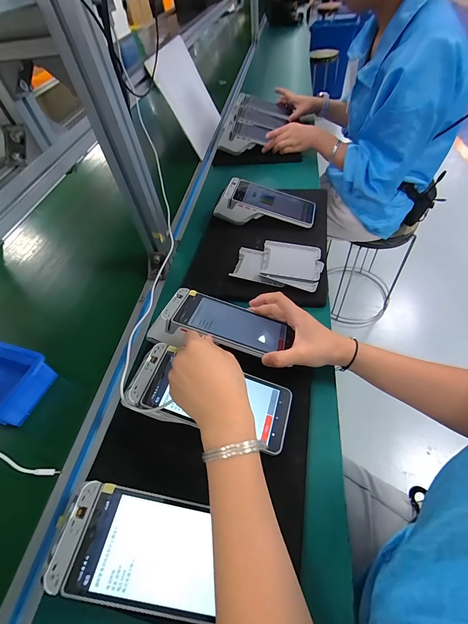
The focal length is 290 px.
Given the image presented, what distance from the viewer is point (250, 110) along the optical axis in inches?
34.92

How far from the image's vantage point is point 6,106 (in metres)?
0.375

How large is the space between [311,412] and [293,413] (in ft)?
0.090

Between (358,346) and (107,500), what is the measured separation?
32.3 centimetres

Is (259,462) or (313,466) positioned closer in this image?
(259,462)

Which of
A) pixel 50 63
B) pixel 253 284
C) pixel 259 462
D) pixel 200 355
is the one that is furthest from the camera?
pixel 253 284

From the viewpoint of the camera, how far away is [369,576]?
0.379 metres

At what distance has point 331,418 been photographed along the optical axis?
14.12 inches

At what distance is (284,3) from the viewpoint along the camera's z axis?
6.218 ft

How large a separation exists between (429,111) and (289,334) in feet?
1.894

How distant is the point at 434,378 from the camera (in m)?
0.335

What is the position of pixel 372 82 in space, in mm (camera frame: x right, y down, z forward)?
(315, -515, 645)

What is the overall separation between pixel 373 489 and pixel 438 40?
2.612ft

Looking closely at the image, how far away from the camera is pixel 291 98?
0.906 metres

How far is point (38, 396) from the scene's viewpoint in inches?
16.30

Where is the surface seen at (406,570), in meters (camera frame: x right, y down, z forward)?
(0.138, 0.207, 0.224)

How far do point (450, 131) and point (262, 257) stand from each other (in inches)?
23.14

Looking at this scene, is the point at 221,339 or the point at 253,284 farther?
the point at 253,284

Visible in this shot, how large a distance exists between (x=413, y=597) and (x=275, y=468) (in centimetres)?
14.2

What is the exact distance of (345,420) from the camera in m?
1.063

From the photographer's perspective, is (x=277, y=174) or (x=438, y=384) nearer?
(x=438, y=384)

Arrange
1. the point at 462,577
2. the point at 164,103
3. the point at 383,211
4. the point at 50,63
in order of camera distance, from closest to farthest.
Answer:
the point at 462,577 → the point at 50,63 → the point at 164,103 → the point at 383,211

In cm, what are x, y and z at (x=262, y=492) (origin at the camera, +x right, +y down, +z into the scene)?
(2.3, 14.3, 22.5)
